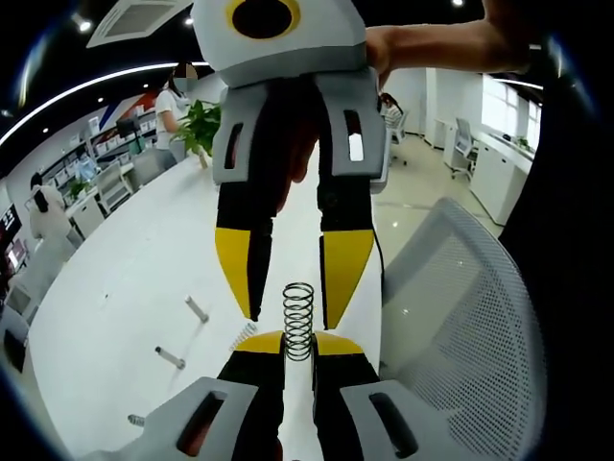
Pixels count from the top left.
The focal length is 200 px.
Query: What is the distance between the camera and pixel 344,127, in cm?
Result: 7.8 centimeters
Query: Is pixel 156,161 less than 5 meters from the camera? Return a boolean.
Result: true
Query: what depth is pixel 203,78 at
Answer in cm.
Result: 406.4 centimeters
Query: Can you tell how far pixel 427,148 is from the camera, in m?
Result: 3.623 meters
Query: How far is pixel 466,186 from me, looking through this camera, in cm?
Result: 217.6 centimeters
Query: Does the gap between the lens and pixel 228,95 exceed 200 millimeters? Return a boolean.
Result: false
